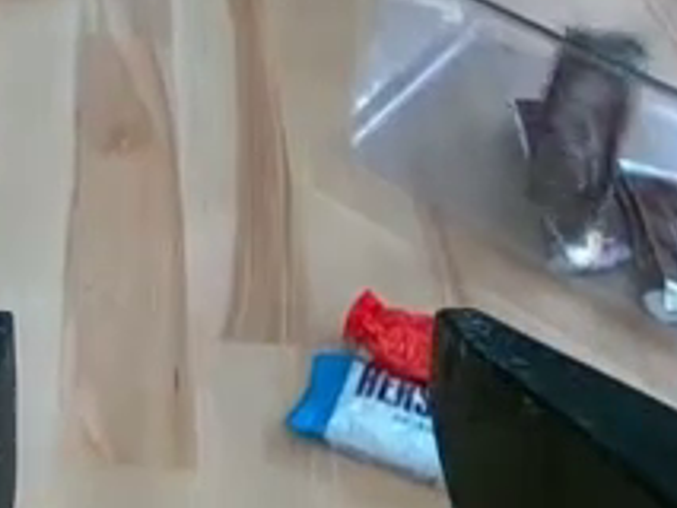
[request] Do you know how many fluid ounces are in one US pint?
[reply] There are 16 US fluid ounces in one US pint.
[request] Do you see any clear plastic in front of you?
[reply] Yes, there is clear plastic at the upper right.
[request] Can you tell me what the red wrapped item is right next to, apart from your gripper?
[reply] A blue and white packet
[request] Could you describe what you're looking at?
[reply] I see a light wooden surface with a red wrapped item and a blue and white packet partly behind my black gripper, and some dark brown wrapped items by clear plastic at the upper right.
[request] What is the distance between the camera and the dark candy at x=589, y=128?
[reply] Its depth is about 37.1 centimetres.
[request] From the camera, how far is point x=335, y=185?
[reply] Approximately 41.5 centimetres.
[request] Quick check: how far is the dark candy at x=589, y=128 from point x=325, y=392?
[reply] Approximately 12.9 centimetres.
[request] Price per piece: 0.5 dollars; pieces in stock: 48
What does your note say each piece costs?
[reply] Each piece costs 0.5 dollars.
